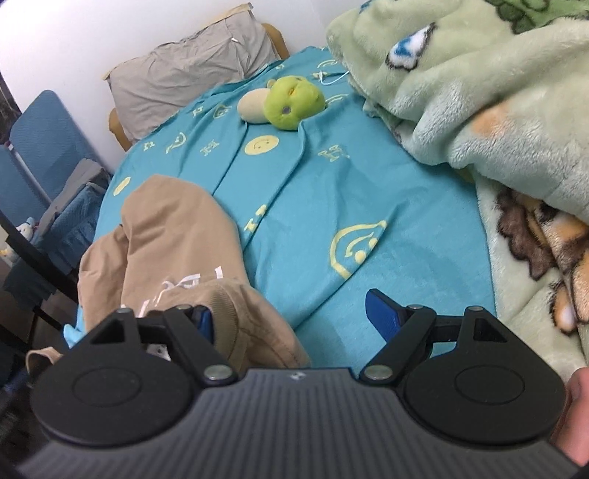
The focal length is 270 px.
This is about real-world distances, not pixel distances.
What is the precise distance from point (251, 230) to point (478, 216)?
26.5cm

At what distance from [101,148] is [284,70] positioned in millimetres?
984

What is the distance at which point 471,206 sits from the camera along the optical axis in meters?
0.262

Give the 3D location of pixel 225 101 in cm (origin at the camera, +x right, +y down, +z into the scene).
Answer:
(-22.9, -39.8, 75.3)

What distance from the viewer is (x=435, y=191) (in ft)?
0.976

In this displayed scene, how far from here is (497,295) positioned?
190 millimetres

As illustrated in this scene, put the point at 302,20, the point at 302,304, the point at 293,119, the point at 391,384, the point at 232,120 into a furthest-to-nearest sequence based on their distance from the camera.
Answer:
the point at 302,20 > the point at 232,120 > the point at 293,119 > the point at 302,304 > the point at 391,384

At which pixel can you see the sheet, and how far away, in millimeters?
(331, 192), 340 millimeters

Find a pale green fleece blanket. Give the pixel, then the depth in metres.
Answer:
(479, 92), 0.167 metres

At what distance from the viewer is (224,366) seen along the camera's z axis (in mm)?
60

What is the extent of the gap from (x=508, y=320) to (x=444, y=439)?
195mm

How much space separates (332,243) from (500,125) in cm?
19.8

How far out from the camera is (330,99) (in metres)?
0.551

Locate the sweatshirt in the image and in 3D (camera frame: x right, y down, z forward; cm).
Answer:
(173,228), at (-16.7, -0.3, 33.6)

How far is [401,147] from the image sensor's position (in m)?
0.370

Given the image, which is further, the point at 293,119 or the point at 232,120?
the point at 232,120

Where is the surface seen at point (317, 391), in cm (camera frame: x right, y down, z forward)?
(0.4, 3.4, 5.2)

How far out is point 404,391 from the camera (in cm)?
5.0

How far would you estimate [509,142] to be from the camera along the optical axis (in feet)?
0.507

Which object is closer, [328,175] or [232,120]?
[328,175]
